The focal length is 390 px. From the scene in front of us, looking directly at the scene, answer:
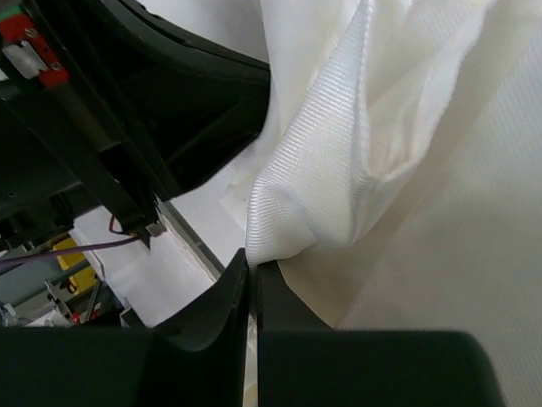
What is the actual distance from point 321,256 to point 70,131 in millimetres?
100

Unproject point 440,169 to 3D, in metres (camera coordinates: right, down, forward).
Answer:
(0.064, -0.013, 0.146)

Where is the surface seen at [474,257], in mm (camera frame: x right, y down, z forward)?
(79, 21, 149)

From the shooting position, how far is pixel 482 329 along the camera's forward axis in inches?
6.08

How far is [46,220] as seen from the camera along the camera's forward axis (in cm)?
43.6

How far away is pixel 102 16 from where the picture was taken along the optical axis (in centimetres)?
11.6

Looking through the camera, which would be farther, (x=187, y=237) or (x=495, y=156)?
(x=187, y=237)

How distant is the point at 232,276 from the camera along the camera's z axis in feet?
0.364

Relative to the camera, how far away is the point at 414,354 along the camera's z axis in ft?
0.104

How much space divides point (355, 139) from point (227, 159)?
0.089 m

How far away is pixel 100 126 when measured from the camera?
13.0 centimetres

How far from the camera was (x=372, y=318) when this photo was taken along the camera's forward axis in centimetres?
17.9

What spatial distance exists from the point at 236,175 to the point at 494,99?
188mm

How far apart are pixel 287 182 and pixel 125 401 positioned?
0.317 feet

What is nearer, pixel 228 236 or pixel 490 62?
pixel 490 62

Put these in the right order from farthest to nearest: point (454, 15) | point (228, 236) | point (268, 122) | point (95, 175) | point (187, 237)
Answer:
point (187, 237), point (228, 236), point (268, 122), point (95, 175), point (454, 15)

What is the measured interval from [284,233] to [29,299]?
3.860m

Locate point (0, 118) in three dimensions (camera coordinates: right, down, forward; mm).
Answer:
(-87, -27, 125)

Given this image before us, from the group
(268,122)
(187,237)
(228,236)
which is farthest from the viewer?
(187,237)

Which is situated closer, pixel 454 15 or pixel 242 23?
pixel 454 15

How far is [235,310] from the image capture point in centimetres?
8.8

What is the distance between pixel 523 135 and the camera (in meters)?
0.123
